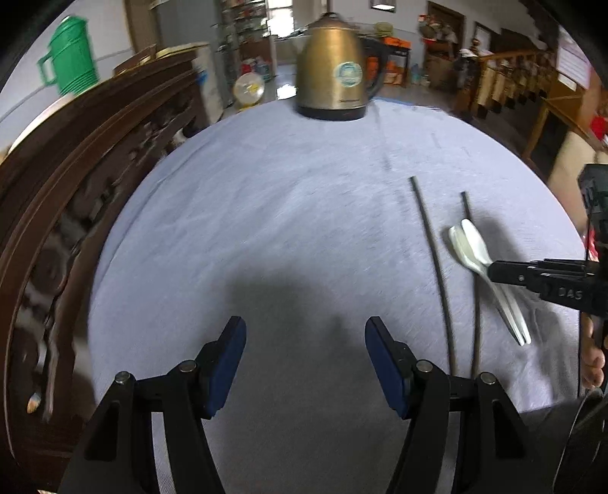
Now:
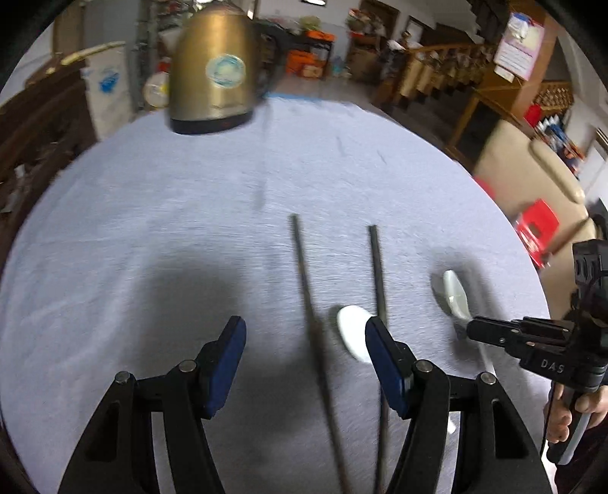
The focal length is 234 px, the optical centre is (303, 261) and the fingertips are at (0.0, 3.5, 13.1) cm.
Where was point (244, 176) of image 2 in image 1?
[371, 150]
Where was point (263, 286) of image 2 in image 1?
[398, 212]
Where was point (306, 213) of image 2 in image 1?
[418, 178]
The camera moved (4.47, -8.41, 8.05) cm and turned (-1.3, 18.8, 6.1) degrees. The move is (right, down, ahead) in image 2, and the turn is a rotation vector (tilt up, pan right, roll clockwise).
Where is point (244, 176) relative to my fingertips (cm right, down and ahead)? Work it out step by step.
In image 1: (371, 150)
Lens distortion: too large to triangulate
Estimated depth ~ 24.2 cm
Right of the camera ~ -6.5 cm
Down from the camera ~ -9.4 cm
From the fingertips = (right, down, depth) - fingertips = (-6.5, -9.4, 24.2) - (0.0, 3.5, 13.1) = (-6.5, -12.9, 11.1) cm
Between the fingers? no
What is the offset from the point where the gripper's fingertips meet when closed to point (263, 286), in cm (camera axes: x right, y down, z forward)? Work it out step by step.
In image 1: (398, 212)
Lens distortion: too large to triangulate
Estimated depth ~ 17.3 cm
Right of the camera = (x - centre x) * depth / focal length = (263 - 303) * 17.3 / 234 = -3.0 cm
Down from the camera = (y - centre y) * depth / focal length = (286 - 261) * 17.3 / 234 = 1.8 cm
From the fingertips = (right, down, depth) - fingertips = (-3.0, 1.8, 17.3) - (0.0, 3.5, 13.1) = (-3.0, -1.7, 4.2) cm
Between the fingers? no
